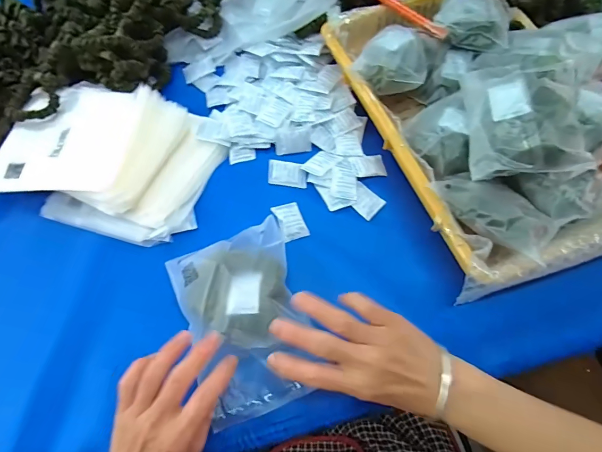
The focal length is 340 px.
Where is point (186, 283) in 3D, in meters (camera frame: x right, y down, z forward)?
(-0.119, 0.059, 0.350)

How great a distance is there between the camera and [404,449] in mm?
422

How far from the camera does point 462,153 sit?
37.9 centimetres

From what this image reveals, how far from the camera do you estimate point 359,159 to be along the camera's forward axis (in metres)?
0.43

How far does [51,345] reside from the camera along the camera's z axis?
13.81 inches

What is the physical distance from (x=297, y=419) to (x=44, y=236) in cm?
35.7

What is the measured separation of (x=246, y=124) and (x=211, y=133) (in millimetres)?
48

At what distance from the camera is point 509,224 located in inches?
13.00

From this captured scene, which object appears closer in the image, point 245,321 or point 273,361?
point 273,361

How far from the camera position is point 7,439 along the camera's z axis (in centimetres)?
31.3

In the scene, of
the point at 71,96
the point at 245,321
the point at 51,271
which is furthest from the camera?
the point at 71,96

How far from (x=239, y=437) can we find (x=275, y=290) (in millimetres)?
137

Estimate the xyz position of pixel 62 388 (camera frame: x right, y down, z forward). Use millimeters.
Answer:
(-230, 157, 328)

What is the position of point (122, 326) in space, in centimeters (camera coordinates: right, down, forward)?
(-18.9, 10.6, 35.8)

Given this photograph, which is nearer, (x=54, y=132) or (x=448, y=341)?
(x=448, y=341)

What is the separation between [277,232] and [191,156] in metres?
0.16

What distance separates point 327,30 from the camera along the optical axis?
458mm

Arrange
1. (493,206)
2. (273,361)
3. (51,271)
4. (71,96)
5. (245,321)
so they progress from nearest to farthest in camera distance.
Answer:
(273,361), (245,321), (493,206), (51,271), (71,96)

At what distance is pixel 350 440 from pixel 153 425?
0.30 metres

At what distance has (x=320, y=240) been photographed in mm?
392

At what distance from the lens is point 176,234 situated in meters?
0.39

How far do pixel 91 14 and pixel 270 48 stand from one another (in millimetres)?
257

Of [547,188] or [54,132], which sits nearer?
[547,188]
